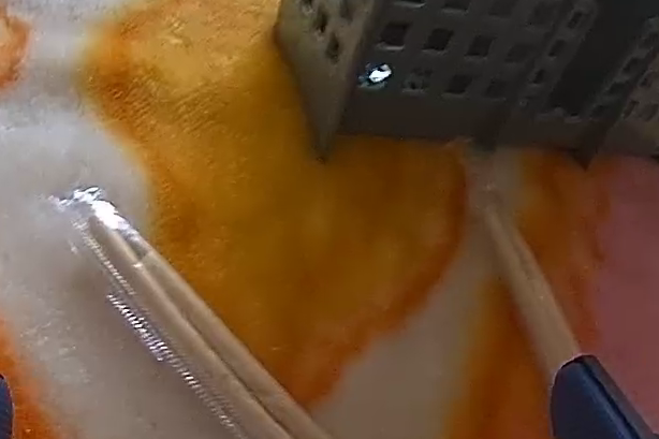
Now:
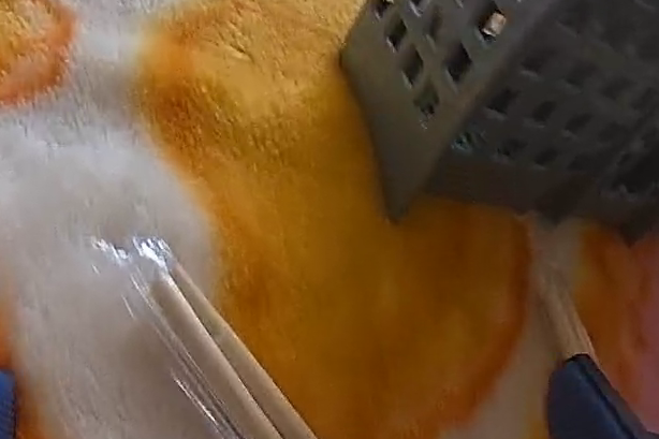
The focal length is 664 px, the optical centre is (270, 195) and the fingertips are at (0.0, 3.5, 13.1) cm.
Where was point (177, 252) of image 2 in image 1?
[115, 201]
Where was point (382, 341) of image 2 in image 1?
[309, 262]
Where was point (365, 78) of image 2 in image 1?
[292, 45]
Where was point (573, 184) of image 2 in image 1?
[499, 109]
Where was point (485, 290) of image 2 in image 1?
[418, 215]
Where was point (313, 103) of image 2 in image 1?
[245, 71]
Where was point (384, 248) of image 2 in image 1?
[312, 184]
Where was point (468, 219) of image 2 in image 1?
[401, 155]
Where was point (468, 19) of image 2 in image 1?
out of view
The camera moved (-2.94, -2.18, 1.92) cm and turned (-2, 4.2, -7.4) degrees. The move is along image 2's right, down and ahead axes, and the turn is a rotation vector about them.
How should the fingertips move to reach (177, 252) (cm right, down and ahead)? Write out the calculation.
In image 1: (115, 201)
Lens distortion: small
Without the rotation = (115, 201) rotated by (2, -4.2, 7.4) degrees = (65, 154)
Parallax in x = 65 - 177 = -112 px
Pixels from centre = 65 - 270 = -205 px
Depth = (focal length * move right - pixels from centre * move ahead) / parallax = (664 * (-2.94) - (-205) * 1.92) / (-112) = (-1952.16 - (-393.6)) / (-112) = -1558.56 / (-112) = 13.9 cm
Right of the camera = (x - centre x) * depth / focal length = (177 - 270) * 13.9 / 664 = -1.9 cm
Down from the camera = (y - centre y) * depth / focal length = (252 - 195) * 13.9 / 664 = 1.2 cm
From the fingertips = (right, down, depth) - fingertips = (-1.9, 1.2, 13.9) - (0.0, 3.5, 13.1) = (-1.9, -2.3, 0.8) cm
Between the fingers? no
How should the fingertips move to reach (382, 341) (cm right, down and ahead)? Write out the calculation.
In image 1: (309, 262)
Lens distortion: small
Without the rotation = (309, 262) rotated by (2, -4.2, 7.4) degrees = (253, 240)
Parallax in x = 253 - 382 = -129 px
Pixels from centre = 253 - 270 = -17 px
Depth = (focal length * move right - pixels from centre * move ahead) / parallax = (664 * (-2.94) - (-17) * 1.92) / (-129) = (-1952.16 - (-32.64)) / (-129) = -1919.52 / (-129) = 14.9 cm
Right of the camera ≈ 2.6 cm
Down from the camera ≈ 3.4 cm
From the fingertips = (right, down, depth) - fingertips = (2.6, 3.4, 14.9) - (0.0, 3.5, 13.1) = (2.6, -0.1, 1.8) cm
Between the fingers? no
